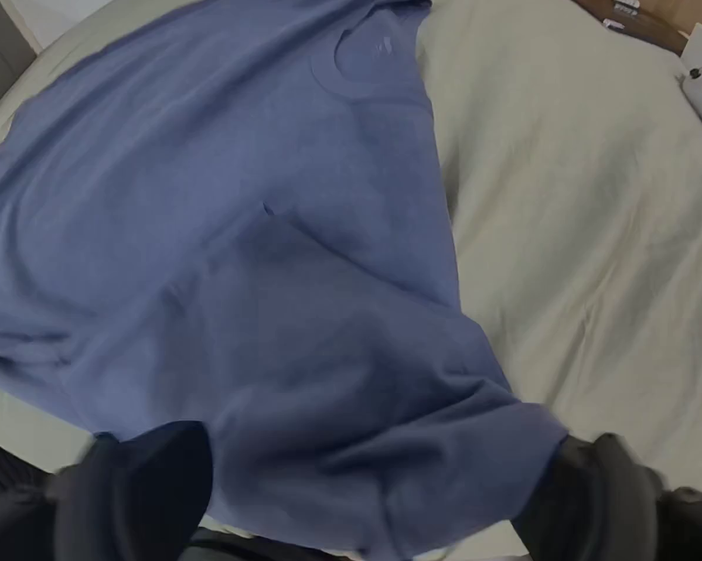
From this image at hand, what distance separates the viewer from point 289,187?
0.172 metres

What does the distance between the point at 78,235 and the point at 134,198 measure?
0.183ft

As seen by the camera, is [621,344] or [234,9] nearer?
[621,344]

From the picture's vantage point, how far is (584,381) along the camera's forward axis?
0.115 m

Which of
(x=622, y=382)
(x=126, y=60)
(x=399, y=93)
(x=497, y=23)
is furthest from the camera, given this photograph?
(x=126, y=60)

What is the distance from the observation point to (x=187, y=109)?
213mm

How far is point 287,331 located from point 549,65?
0.892 ft

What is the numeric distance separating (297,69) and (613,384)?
27.8cm

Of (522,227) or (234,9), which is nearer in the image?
(522,227)

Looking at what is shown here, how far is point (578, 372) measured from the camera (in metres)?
0.117

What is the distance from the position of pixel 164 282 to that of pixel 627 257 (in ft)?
0.804

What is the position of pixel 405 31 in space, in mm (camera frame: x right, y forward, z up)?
(45, 224, 207)

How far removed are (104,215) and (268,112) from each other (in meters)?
0.138

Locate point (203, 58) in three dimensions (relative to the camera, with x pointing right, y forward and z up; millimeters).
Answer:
(-140, 251, 211)

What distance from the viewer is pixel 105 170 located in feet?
0.674

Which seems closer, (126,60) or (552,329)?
(552,329)

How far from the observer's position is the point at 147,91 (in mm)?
248

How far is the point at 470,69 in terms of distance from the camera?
0.197m

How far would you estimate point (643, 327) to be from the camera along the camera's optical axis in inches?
4.62

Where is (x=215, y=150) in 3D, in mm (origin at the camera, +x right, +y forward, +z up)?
(-88, 194, 85)

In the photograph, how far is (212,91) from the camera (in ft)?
0.718

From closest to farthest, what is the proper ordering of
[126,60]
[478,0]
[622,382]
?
[622,382] < [478,0] < [126,60]

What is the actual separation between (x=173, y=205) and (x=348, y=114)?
15.0 centimetres
